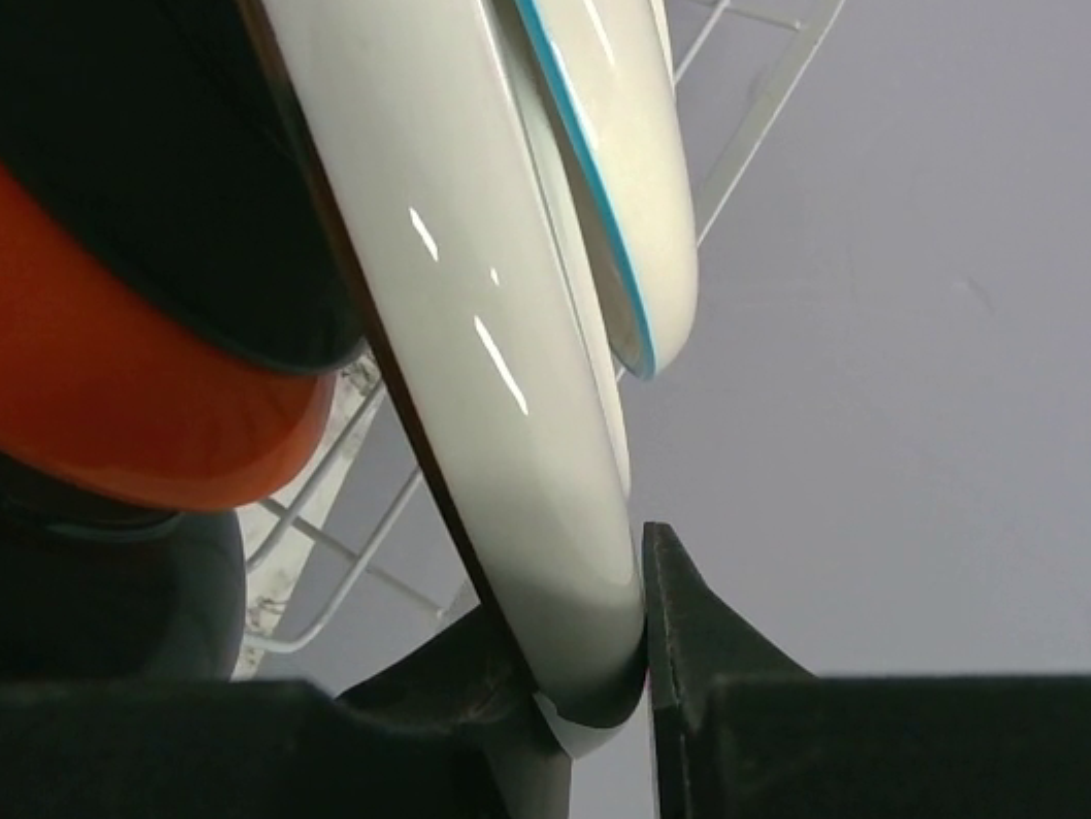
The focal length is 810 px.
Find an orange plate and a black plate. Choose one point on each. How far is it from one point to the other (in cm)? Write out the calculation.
Orange plate: pixel (100, 392), depth ≈ 11.3 cm
Black plate: pixel (128, 106), depth ≈ 11.4 cm
Offset in the image plane ≈ 4.1 cm
Depth offset = 11.4 − 11.3 = 0.1 cm
Distance = √(offset in the image plane² + depth offset²) = √(4.1² + 0.1²) = 4.1 cm
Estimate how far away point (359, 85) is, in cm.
6.0
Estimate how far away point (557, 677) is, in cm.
9.1
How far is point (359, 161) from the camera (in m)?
0.06
